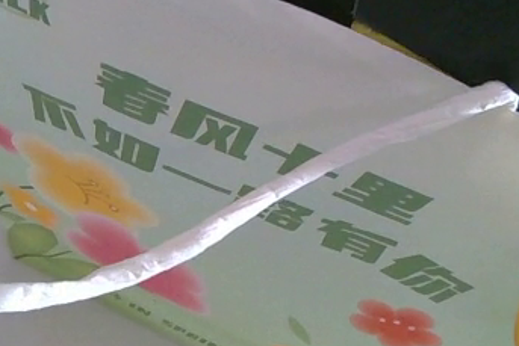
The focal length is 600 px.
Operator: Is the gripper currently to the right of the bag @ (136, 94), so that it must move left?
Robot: Yes
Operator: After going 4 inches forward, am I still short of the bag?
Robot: No
